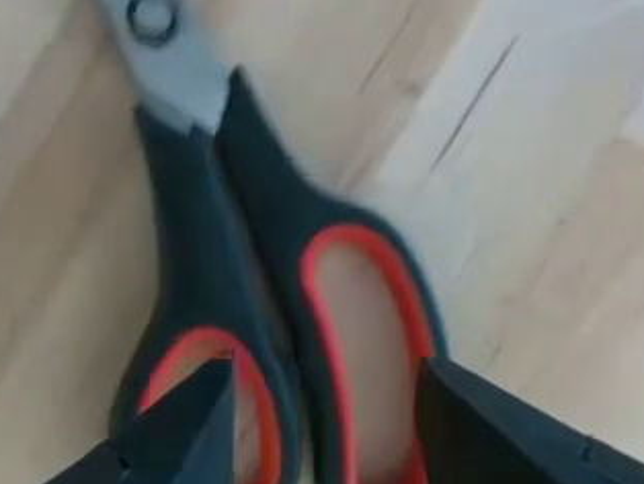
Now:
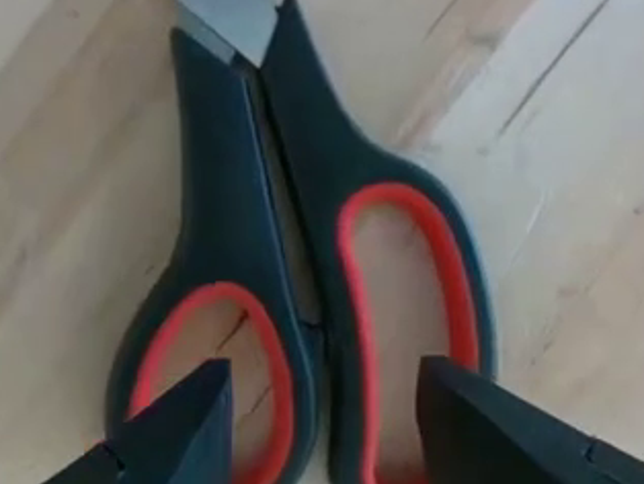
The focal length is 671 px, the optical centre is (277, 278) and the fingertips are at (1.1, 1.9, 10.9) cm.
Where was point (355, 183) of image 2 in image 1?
[313, 227]
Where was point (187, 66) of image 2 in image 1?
[151, 139]
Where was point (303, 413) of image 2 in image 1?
[287, 440]
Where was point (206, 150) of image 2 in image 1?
[176, 211]
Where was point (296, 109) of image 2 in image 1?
[253, 168]
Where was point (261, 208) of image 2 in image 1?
[231, 256]
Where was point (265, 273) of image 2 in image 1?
[241, 315]
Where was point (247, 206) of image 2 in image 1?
[218, 256]
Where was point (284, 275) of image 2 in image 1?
[257, 316]
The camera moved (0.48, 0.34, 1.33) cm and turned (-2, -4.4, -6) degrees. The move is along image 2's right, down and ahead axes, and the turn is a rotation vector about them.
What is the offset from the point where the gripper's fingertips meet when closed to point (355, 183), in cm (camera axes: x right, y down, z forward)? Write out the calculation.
In image 1: (313, 227)
Lens distortion: small
Without the rotation = (313, 227) rotated by (2, 4.4, 6) degrees = (372, 210)
Disparity in y = 210 - 183 = 27 px
Pixels from centre = 210 - 278 = -68 px
Depth = (focal length × move down - pixels from centre × move ahead) / disparity = (671 × 0.34 - (-68) × 1.33) / 27 = (228.14 - (-90.44)) / 27 = 318.58 / 27 = 11.8 cm
Right of the camera = (x - centre x) × depth / focal length = (355 - 277) × 11.8 / 671 = 1.4 cm
Down from the camera = (y - centre y) × depth / focal length = (183 - 278) × 11.8 / 671 = -1.7 cm
Offset = (right, down, depth) - fingertips = (1.4, -1.7, 11.8) - (1.1, 1.9, 10.9) = (0.3, -3.6, 0.9) cm
Is that point where the fingertips would close? no
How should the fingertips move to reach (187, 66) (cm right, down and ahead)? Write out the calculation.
In image 1: (151, 139)
Lens distortion: small
Without the rotation = (151, 139) rotated by (2, 4.4, 6) degrees = (219, 106)
Disparity in y = 106 - 66 = 40 px
Pixels from centre = 106 - 278 = -172 px
Depth = (focal length × move down - pixels from centre × move ahead) / disparity = (671 × 0.34 - (-172) × 1.33) / 40 = (228.14 - (-228.76)) / 40 = 456.9 / 40 = 11.4 cm
Right of the camera = (x - centre x) × depth / focal length = (187 - 277) × 11.4 / 671 = -1.5 cm
Down from the camera = (y - centre y) × depth / focal length = (66 - 278) × 11.4 / 671 = -3.6 cm
Offset = (right, down, depth) - fingertips = (-1.5, -3.6, 11.4) - (1.1, 1.9, 10.9) = (-2.6, -5.5, 0.5) cm
Is that point where the fingertips would close? no
